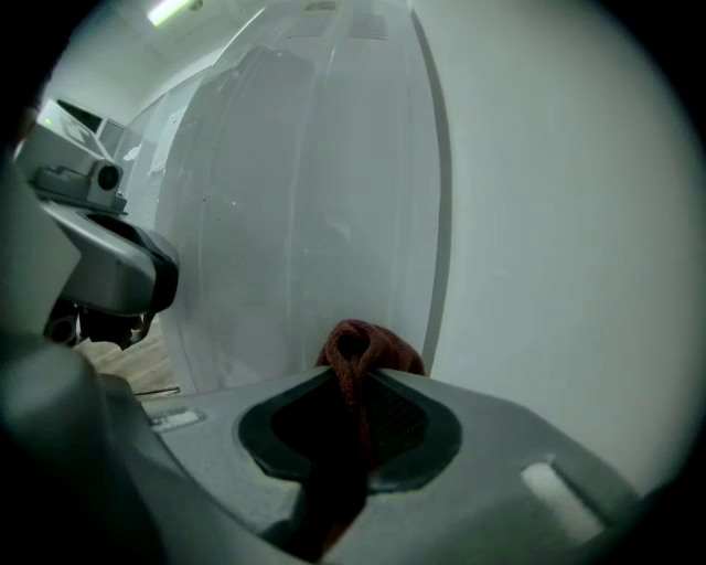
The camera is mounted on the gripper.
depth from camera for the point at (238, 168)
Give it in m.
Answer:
around 0.125 metres
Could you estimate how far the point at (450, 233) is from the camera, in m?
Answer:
around 0.159 metres
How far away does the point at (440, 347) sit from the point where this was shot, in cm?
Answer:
around 17.4 centimetres
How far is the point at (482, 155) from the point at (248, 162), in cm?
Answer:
around 27.3 centimetres
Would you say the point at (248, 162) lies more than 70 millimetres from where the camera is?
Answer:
yes
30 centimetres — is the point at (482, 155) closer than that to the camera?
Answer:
yes
